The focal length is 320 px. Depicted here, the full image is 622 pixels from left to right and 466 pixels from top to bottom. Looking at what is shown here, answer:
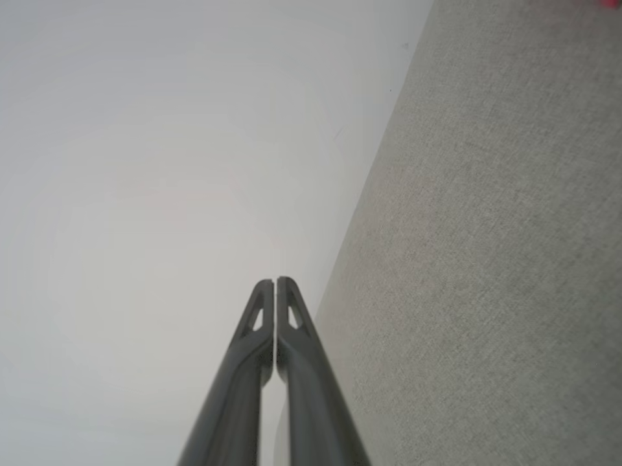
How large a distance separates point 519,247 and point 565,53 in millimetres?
102

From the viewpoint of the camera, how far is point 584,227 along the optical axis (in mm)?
154

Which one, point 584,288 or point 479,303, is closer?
point 584,288

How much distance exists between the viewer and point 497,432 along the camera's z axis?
17.8 cm

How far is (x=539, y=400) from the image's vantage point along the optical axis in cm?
16.1

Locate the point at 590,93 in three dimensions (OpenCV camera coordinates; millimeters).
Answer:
(129, -65, 160)

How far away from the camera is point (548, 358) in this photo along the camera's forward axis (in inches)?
6.32

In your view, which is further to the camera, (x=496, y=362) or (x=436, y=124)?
(x=436, y=124)

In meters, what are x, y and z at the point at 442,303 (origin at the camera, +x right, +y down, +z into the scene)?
(0.088, 0.048, 0.230)

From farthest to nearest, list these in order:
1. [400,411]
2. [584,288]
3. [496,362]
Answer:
[400,411], [496,362], [584,288]

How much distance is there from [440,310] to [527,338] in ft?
0.207

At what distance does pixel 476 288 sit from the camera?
0.206m

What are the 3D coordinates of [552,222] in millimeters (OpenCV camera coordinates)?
(116, -5, 169)

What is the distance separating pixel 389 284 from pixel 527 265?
0.132m

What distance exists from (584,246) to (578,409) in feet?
0.229

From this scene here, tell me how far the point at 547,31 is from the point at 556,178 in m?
0.088

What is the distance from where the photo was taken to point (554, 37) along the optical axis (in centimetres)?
18.3

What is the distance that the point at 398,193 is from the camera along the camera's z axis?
31.7 centimetres

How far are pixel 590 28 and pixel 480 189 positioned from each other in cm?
9.3

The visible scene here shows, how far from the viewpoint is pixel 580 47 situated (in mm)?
168

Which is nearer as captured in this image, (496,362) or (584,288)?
(584,288)

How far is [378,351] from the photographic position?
29.8 centimetres

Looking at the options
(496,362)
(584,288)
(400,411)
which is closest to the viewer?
(584,288)
